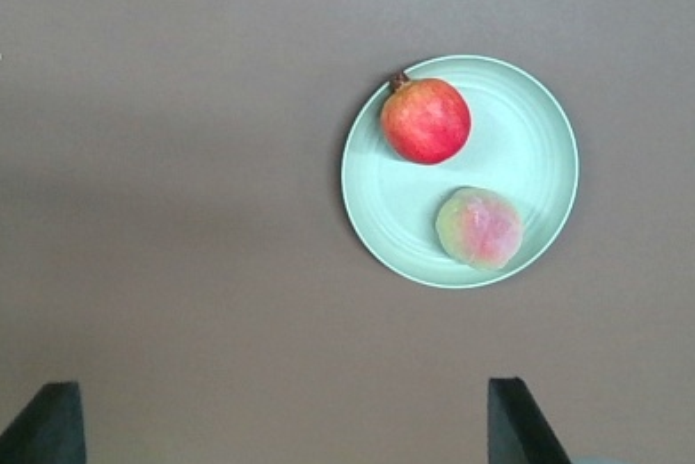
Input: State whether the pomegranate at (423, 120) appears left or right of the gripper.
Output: Right.
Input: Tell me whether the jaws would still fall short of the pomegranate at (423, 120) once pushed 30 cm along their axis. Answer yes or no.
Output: Yes.
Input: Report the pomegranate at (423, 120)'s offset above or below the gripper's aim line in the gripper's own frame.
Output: 2.8 cm up.
